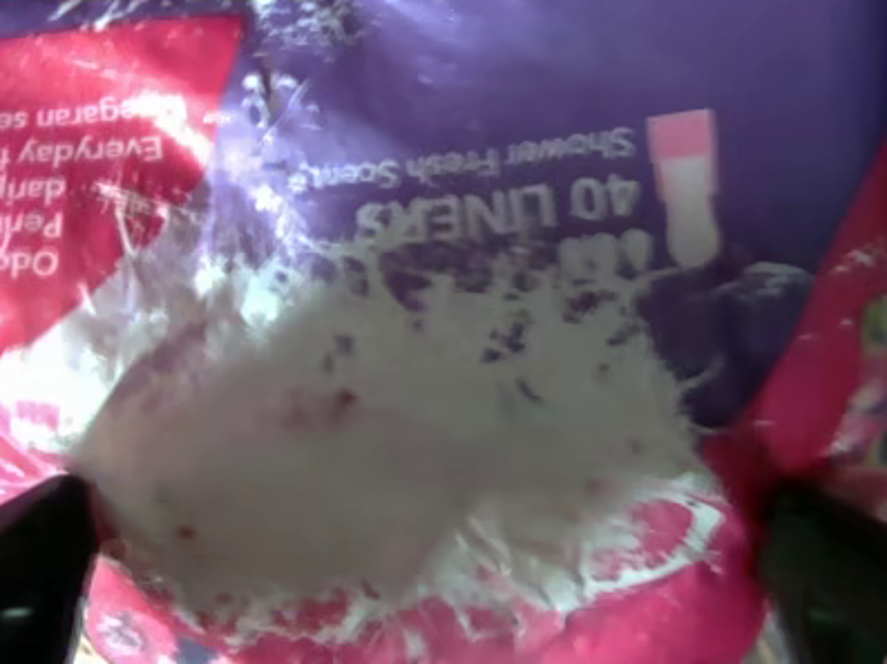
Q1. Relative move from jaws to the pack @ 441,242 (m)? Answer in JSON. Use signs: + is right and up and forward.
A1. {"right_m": 0.003, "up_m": 0.038, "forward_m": 0.005}

